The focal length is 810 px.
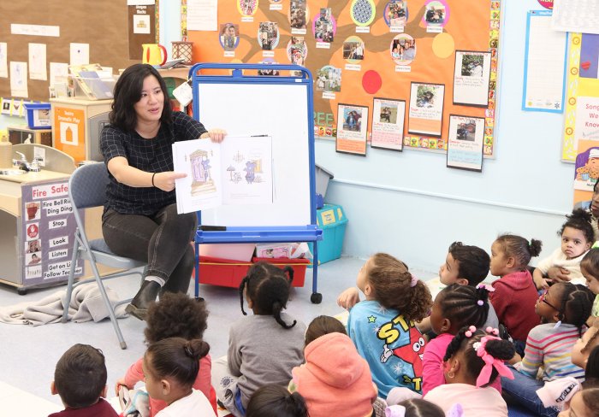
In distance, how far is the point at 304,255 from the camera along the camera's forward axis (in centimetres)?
470

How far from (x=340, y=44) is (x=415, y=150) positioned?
836 mm

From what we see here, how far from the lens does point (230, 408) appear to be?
276cm

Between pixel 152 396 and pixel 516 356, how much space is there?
1.47 metres

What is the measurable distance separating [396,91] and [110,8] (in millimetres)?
2378

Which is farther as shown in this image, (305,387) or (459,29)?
(459,29)

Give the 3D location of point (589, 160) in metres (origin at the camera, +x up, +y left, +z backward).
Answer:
(0.25, -1.52, -4.22)

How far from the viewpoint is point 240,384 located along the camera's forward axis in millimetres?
2674

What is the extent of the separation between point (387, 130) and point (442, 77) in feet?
1.60

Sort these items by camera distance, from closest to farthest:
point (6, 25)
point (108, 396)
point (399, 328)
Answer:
point (399, 328), point (108, 396), point (6, 25)

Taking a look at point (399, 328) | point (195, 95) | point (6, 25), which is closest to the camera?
point (399, 328)

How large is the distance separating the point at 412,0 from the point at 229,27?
4.58 feet

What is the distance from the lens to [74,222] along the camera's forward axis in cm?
446

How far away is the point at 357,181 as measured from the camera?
5.16 m

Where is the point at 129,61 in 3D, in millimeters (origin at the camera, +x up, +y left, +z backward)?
(1079, 1249, -5918)

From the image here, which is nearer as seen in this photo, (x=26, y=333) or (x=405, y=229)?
(x=26, y=333)

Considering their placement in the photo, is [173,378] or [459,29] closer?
[173,378]

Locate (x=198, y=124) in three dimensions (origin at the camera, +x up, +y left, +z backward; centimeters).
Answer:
(40, 48, -382)

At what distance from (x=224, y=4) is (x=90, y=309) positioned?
8.21ft

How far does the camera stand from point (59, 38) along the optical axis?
6.24m

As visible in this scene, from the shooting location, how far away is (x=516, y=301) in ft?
10.6

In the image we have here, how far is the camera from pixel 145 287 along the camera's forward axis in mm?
3523

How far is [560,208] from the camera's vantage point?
14.4ft
